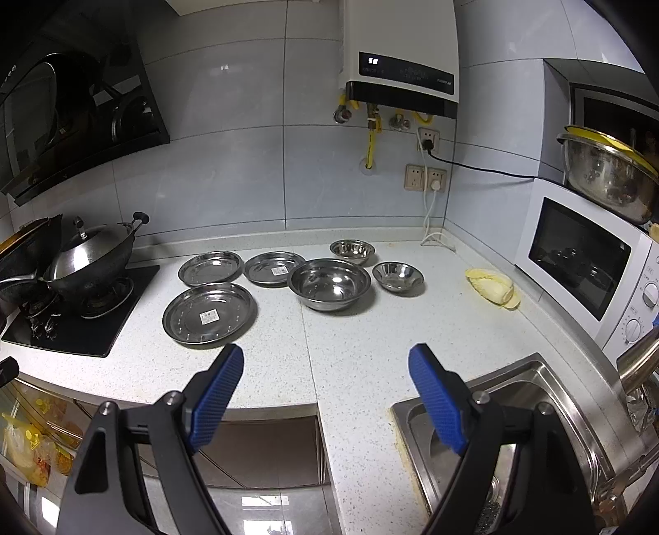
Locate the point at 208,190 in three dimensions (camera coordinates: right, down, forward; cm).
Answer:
(-35.4, -25.8, 66.5)

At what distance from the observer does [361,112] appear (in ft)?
2.047

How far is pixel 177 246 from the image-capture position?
71.9 cm

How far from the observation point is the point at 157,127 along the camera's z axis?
18.68 inches

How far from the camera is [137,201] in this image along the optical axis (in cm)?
62.0

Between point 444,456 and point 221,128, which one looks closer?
point 444,456

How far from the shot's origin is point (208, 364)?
0.386 m

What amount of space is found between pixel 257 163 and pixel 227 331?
0.476m

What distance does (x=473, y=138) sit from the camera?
2.007ft

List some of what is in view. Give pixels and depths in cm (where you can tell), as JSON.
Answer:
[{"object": "sink", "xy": [536, 395]}, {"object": "unlabelled plate", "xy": [210, 268], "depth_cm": 67.0}, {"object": "large plate", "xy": [209, 315], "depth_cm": 49.9}, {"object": "labelled plate", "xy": [274, 268], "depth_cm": 67.0}, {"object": "microwave", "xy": [585, 264]}, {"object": "large bowl", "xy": [330, 284], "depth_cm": 60.1}]

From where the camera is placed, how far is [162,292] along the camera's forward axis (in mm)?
563

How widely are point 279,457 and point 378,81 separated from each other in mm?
922

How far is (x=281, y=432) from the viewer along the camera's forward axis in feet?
1.293

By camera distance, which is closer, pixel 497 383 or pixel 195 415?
pixel 195 415

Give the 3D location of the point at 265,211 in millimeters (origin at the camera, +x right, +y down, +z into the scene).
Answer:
(-188, -200, 739)

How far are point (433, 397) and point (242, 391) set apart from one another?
1.109 feet

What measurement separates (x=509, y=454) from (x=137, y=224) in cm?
100.3

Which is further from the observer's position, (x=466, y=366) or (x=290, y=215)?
(x=290, y=215)
